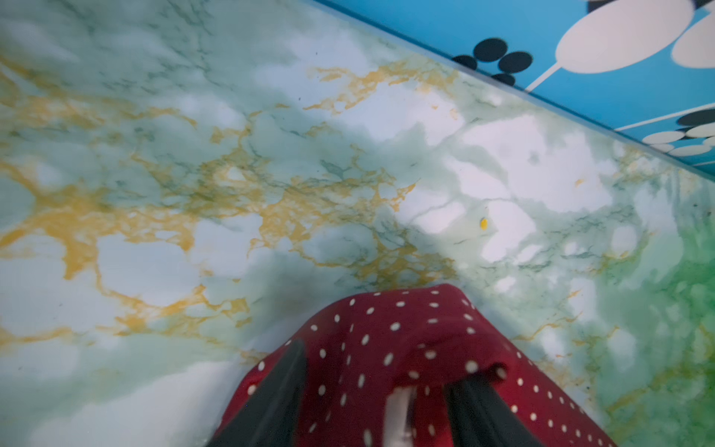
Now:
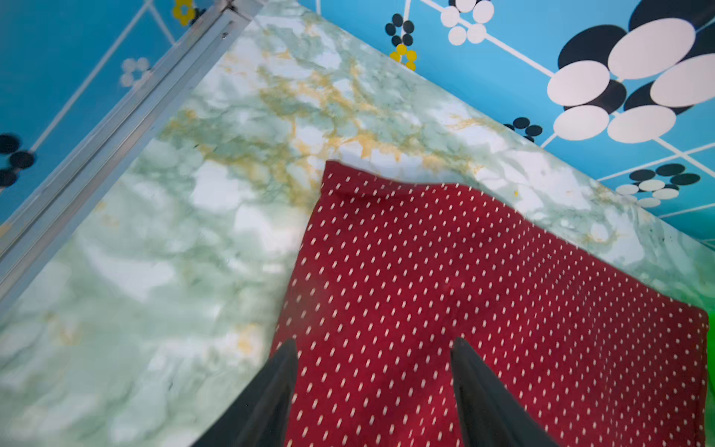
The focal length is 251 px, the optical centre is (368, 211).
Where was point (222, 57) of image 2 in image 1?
out of view
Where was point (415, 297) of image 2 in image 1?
out of view
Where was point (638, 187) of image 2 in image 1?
[684, 133]
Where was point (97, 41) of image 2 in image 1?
out of view
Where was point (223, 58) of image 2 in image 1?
out of view
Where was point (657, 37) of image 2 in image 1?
out of view
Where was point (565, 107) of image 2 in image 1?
[591, 6]
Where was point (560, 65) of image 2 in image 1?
out of view
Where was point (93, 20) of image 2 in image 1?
out of view
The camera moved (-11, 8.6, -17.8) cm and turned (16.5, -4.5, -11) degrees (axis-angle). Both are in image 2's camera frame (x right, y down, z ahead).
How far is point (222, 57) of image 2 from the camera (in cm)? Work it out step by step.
Same point in image 1: out of view, so can't triangulate
Estimated depth: about 26.6 cm
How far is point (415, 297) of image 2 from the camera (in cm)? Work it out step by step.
Same point in image 1: out of view, so can't triangulate
Estimated depth: about 25.2 cm
